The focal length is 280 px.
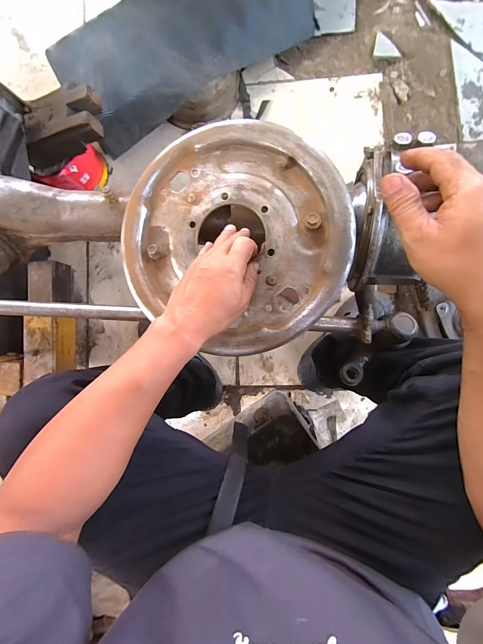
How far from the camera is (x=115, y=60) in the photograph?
59.8cm

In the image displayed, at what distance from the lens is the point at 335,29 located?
692 millimetres

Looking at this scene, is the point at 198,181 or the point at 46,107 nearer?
the point at 198,181

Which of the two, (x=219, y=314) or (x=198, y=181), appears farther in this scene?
(x=198, y=181)

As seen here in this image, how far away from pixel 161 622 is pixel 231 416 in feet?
1.657

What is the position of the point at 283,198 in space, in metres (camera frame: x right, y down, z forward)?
(0.054, -0.161, 0.363)

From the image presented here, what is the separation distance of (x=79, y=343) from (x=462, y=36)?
122.7 cm

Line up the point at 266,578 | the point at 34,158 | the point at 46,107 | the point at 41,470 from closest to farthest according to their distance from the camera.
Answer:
1. the point at 41,470
2. the point at 266,578
3. the point at 46,107
4. the point at 34,158

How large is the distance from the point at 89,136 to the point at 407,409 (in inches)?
27.60

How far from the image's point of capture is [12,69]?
71.3 centimetres

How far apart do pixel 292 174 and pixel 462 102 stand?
66.3cm

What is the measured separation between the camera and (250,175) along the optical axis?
370mm

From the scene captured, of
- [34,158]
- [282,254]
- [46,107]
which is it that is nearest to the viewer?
[282,254]

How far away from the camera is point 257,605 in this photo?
0.776ft

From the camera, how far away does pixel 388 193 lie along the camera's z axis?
0.236m

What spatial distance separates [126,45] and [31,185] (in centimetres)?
44.2

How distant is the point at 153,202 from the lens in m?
0.385

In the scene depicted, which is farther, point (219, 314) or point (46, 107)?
point (46, 107)

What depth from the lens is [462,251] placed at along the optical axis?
0.666ft

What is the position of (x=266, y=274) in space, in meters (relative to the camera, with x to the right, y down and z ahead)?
(0.032, -0.062, 0.365)

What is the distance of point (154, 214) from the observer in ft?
1.268

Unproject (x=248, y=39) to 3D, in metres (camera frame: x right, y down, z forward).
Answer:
(0.016, -0.643, 0.623)

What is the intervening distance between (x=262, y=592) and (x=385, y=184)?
0.359m
